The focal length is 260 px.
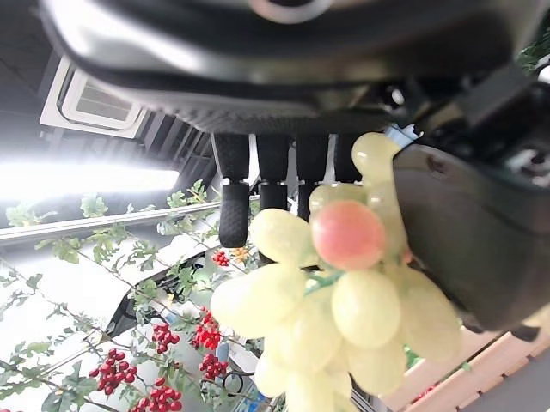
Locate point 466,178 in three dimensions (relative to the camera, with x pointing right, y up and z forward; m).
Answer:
(0.042, 0.009, 0.061)

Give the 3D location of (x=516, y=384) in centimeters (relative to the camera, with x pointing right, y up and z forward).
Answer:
(45.1, -33.4, 50.8)

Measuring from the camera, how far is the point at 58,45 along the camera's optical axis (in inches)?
2.03

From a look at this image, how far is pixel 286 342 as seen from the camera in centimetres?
7.7

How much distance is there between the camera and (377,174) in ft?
0.299

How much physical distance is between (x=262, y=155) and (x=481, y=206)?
99mm

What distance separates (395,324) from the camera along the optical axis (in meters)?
0.068

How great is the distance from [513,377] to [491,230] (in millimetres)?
709

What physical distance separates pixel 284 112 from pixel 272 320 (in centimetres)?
6.1

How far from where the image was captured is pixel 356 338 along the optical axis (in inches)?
2.68

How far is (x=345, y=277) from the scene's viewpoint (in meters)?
0.074

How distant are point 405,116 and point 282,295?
2.35 inches

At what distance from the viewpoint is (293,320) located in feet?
0.256

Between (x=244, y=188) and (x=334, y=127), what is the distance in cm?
6.7

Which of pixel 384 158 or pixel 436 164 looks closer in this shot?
pixel 436 164

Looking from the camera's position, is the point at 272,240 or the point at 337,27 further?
the point at 272,240

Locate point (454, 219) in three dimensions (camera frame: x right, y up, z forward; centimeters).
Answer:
(4.2, -0.1, 6.6)

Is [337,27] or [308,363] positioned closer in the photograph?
[337,27]

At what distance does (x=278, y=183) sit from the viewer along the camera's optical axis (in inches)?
5.74

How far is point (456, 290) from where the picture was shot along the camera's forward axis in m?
0.073
